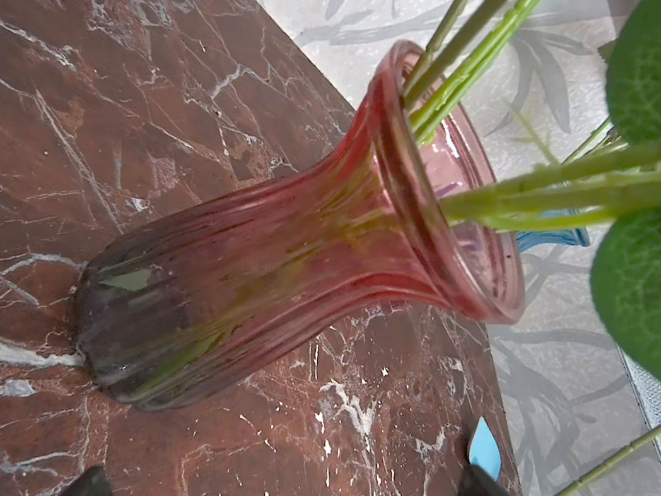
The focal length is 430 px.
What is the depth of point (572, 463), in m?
0.723
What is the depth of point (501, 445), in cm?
69.2
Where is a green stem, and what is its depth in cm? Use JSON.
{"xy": [447, 93], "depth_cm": 16.7}
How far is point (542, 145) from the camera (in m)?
0.800
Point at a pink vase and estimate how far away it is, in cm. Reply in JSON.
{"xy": [220, 285], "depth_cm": 18.4}
